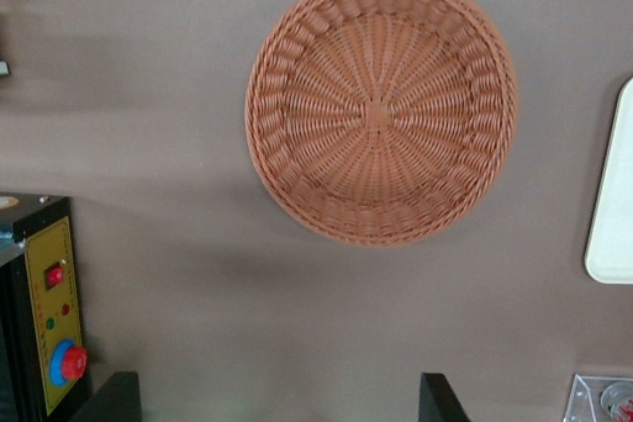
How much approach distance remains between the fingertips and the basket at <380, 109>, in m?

The basket at <380, 109> is 0.417 metres ahead.

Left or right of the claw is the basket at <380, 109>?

Should be right.

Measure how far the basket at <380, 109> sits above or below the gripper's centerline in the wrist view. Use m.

Just 0.122 metres up.

